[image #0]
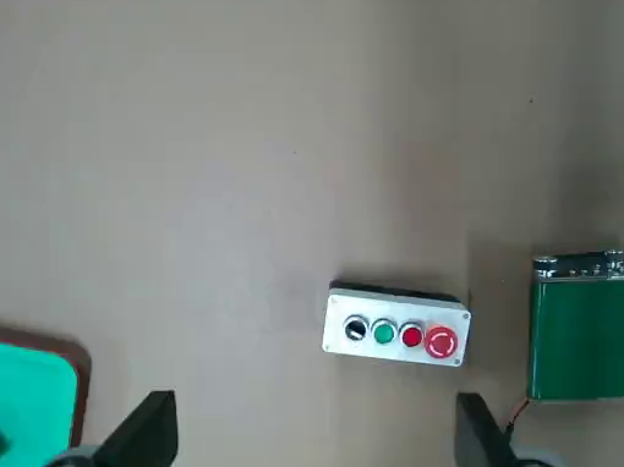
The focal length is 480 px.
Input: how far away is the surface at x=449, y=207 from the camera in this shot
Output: 59.7 cm
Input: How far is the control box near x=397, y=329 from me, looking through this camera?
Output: 54.8 cm
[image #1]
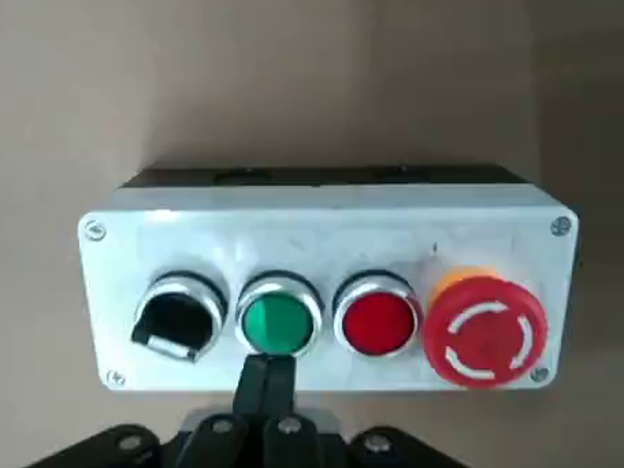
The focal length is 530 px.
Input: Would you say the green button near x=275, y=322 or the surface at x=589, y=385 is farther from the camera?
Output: the surface at x=589, y=385
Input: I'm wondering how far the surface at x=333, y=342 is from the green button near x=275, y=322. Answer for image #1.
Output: 2.2 cm
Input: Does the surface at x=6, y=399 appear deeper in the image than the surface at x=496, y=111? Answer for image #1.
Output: yes
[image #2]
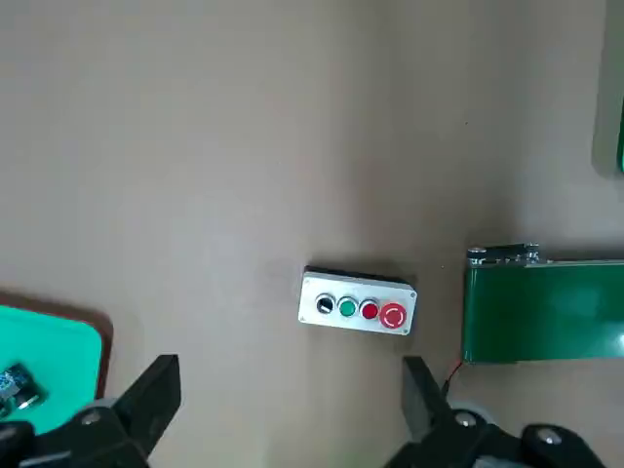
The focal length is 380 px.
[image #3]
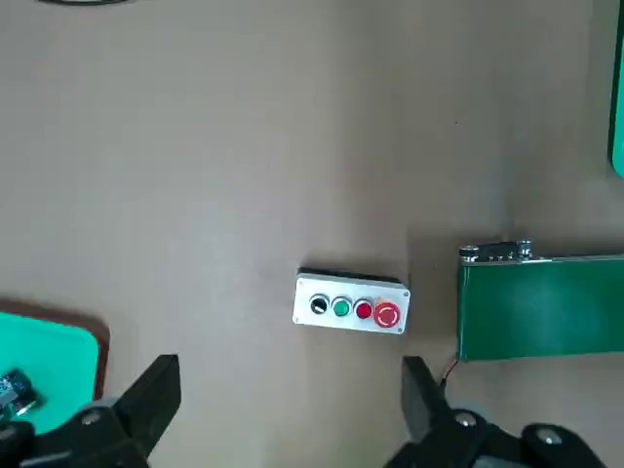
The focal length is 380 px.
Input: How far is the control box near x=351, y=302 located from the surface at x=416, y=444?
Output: 48.1 cm
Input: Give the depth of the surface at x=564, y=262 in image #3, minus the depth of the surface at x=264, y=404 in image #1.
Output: 44.0 cm
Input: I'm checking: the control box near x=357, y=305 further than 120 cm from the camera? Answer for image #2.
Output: no
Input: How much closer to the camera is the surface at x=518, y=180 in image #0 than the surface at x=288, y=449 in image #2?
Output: 8.9 cm
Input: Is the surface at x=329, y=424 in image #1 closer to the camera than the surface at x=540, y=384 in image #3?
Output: yes
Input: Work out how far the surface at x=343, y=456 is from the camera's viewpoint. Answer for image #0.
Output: 65.4 cm
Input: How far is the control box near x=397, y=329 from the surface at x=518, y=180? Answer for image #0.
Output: 24.6 cm
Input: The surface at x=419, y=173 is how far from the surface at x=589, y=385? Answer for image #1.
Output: 15.0 cm
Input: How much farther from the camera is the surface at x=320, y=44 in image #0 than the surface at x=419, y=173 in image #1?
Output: 34.4 cm
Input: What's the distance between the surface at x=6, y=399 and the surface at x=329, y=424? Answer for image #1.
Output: 17.1 cm
